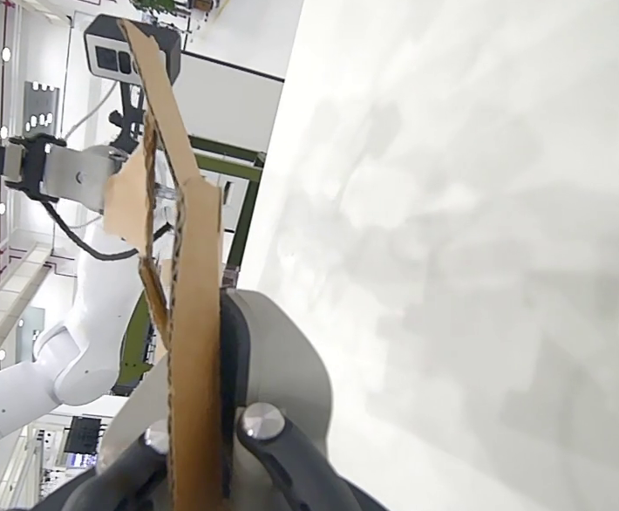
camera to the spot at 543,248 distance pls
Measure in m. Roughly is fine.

0.22 m.

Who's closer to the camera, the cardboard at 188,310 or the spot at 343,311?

The cardboard at 188,310.

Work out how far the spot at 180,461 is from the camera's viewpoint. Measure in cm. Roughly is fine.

7 cm.

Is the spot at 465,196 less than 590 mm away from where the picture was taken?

Yep.

